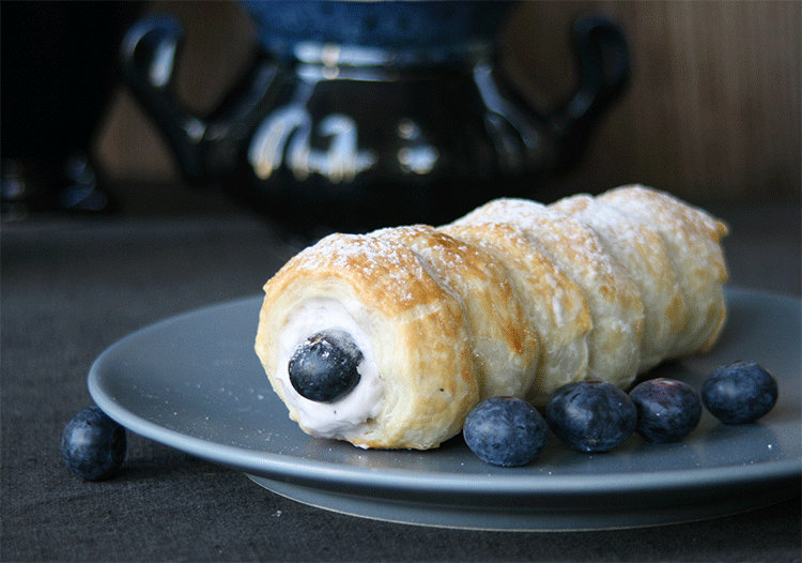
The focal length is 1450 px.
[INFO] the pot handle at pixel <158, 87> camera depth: 471 mm.
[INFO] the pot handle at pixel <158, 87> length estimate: 55 mm.
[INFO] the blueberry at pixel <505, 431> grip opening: 15 mm.
